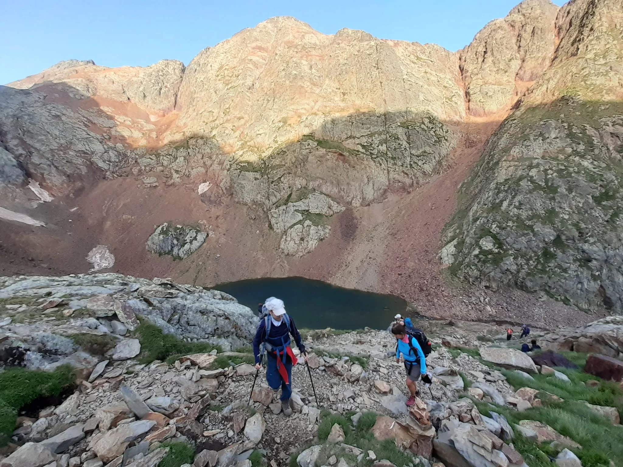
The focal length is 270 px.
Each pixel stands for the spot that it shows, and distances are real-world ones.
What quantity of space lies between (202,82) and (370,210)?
51896 mm

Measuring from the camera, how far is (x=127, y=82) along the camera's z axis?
66750 millimetres

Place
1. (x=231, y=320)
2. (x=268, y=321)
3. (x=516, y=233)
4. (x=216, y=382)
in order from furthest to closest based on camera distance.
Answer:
(x=516, y=233), (x=231, y=320), (x=216, y=382), (x=268, y=321)

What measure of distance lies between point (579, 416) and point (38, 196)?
6384 cm

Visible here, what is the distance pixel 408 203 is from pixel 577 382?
37.7 meters

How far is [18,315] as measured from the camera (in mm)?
8547

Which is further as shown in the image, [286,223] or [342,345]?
[286,223]

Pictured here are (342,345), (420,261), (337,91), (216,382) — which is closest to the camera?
(216,382)

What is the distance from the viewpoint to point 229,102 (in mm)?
59000

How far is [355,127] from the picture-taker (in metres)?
50.1

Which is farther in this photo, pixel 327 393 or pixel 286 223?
pixel 286 223

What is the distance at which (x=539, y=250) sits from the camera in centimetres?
2816

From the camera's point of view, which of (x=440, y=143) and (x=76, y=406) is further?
(x=440, y=143)

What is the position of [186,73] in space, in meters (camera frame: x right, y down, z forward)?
(-33.11, -42.34, 72.00)

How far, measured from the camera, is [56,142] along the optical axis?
1955 inches

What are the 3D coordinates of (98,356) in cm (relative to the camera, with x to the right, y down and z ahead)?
(-613, 353, 784)

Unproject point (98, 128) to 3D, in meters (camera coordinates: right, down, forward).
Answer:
(-43.45, -21.40, 55.56)

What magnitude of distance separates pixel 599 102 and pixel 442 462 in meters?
49.9

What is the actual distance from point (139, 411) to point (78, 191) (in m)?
57.6

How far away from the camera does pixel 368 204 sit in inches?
1838

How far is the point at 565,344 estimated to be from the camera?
14.3 meters

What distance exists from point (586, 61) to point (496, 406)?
55.2 m

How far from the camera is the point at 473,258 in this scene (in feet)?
100
